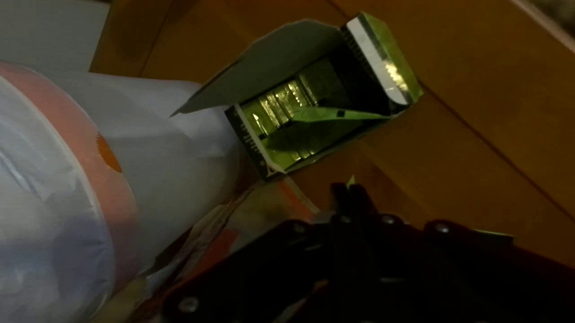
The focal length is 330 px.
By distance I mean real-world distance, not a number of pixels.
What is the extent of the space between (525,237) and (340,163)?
0.17 meters

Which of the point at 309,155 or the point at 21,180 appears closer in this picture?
the point at 21,180

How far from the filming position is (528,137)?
257 mm

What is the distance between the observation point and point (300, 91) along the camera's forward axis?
286 mm

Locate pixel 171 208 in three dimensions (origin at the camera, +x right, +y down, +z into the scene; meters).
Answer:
(-0.101, 0.039, 0.283)

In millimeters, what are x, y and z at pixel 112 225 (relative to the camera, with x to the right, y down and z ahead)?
(-116, 41, 217)

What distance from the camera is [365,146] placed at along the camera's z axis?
1.038 feet

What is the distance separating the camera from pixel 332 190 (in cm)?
16.4

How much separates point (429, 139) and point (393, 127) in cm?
3.2

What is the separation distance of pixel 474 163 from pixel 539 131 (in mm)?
51

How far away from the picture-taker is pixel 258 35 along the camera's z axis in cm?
33.1

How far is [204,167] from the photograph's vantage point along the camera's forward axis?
320 millimetres

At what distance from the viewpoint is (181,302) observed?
0.279 feet

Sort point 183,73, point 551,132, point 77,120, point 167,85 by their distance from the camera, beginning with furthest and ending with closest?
point 183,73, point 167,85, point 551,132, point 77,120

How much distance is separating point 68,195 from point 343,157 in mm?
230

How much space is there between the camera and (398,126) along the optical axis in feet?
0.98

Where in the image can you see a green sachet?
(351, 181)

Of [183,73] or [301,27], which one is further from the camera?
[183,73]

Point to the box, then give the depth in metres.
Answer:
(389, 58), 0.208 metres
